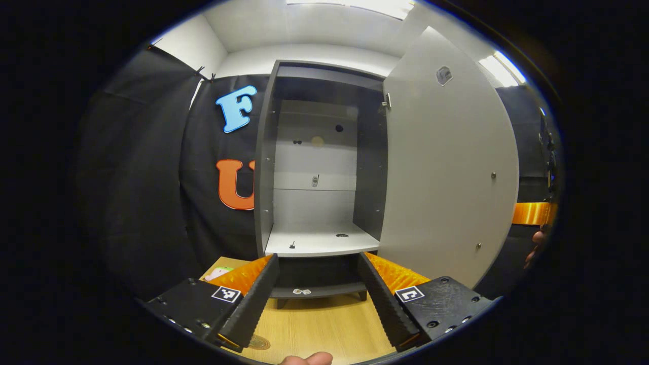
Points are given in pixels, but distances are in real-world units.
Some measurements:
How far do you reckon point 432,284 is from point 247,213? 91.2cm.
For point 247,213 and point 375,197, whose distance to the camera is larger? Point 247,213.
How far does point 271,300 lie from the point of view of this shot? 48.6cm.
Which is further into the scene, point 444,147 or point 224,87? Point 224,87.
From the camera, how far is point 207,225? 77.8cm.
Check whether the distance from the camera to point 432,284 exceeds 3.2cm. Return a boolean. True
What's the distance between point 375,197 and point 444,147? 32.5cm.
